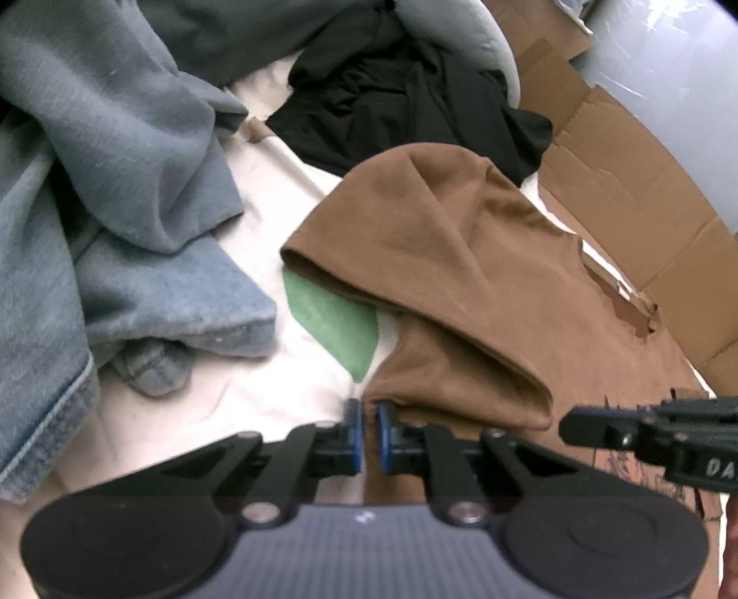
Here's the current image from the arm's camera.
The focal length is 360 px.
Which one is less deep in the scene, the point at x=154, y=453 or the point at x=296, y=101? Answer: the point at x=154, y=453
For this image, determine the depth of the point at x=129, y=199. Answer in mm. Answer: 102 mm
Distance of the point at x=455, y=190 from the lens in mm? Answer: 245 mm
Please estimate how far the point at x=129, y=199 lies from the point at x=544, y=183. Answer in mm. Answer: 656 mm
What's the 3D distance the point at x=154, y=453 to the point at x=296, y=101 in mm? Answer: 282 mm
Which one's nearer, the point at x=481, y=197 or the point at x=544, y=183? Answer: the point at x=481, y=197
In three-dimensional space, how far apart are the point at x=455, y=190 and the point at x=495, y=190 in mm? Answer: 54 mm
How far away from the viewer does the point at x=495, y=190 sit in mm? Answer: 275 mm
